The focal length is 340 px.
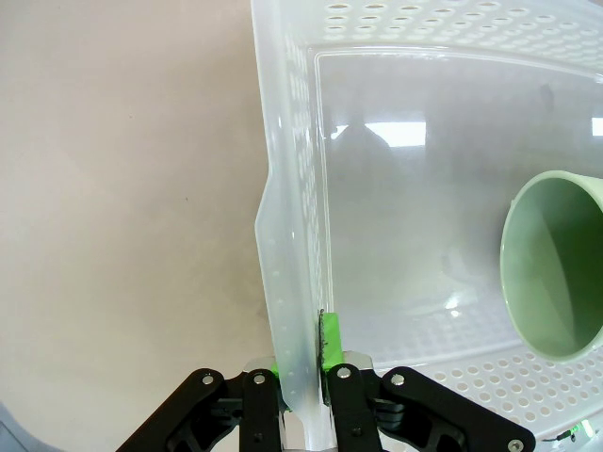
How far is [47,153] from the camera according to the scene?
0.158 m

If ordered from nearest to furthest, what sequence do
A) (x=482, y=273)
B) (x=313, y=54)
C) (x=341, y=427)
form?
(x=341, y=427) < (x=313, y=54) < (x=482, y=273)

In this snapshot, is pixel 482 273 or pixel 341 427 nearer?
pixel 341 427

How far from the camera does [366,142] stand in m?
0.170

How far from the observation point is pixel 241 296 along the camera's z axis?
0.192 m

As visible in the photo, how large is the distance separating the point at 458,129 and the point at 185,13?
6.14 inches

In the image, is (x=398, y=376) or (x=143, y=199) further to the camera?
(x=143, y=199)

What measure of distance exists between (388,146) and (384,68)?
41 mm

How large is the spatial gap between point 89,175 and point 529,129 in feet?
0.848

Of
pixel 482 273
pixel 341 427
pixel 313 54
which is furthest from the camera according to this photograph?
pixel 482 273

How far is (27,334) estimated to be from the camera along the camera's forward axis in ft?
0.641

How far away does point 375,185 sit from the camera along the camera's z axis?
0.177m

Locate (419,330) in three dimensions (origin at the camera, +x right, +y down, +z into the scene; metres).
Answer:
(0.082, 0.064, 0.208)

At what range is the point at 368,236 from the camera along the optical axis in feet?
0.612

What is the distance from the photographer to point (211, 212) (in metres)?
0.175

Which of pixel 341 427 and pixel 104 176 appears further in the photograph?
pixel 104 176

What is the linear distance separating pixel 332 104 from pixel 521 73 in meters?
0.120

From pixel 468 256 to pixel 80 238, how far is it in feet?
0.772

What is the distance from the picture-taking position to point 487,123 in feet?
0.544

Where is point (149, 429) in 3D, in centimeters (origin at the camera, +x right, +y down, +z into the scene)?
(-3.9, 5.3, 7.6)

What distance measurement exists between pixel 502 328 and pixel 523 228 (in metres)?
0.081

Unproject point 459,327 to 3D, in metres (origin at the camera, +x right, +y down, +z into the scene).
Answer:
(0.112, 0.064, 0.209)

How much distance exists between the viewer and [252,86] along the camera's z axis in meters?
0.158
